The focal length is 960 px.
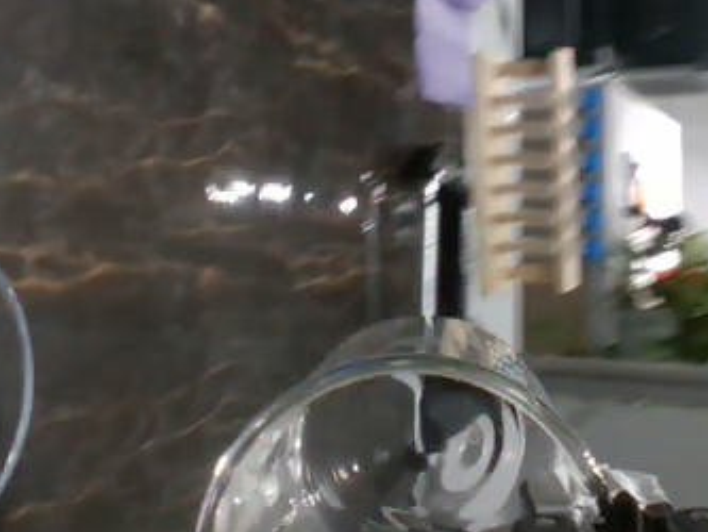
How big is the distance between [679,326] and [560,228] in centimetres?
134.4

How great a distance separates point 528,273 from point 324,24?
43.9 cm

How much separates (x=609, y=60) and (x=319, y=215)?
2780 millimetres

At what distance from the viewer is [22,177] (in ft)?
1.417

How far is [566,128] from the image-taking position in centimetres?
91.6

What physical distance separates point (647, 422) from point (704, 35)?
63.20 inches

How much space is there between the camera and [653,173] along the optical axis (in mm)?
2622

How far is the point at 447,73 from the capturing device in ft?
2.812

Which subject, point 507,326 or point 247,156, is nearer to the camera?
point 247,156

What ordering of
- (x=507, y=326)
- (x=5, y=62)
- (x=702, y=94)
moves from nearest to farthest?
1. (x=5, y=62)
2. (x=507, y=326)
3. (x=702, y=94)

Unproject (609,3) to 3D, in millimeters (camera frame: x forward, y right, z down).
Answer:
(3235, 865, -891)

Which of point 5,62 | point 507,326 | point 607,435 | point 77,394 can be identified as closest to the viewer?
point 5,62

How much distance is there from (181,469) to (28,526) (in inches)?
4.16

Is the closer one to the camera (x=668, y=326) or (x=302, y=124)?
(x=302, y=124)

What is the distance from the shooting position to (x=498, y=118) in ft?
3.107

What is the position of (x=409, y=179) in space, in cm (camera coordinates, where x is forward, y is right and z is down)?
(77.0, 4.4, -6.9)

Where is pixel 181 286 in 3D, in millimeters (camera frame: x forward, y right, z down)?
(529, -93, 11)

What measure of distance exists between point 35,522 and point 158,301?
0.127m

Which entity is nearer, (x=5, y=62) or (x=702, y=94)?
(x=5, y=62)

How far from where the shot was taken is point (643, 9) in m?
3.184

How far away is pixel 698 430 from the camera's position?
1988 mm

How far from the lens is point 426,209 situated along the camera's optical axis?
0.765m

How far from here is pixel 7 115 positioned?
1.391 feet
